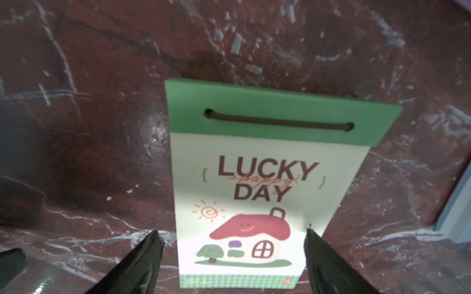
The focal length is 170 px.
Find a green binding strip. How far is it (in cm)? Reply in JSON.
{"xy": [193, 96], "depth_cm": 6.1}
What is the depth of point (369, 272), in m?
0.160
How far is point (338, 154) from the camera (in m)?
0.078
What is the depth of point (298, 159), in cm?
7.9
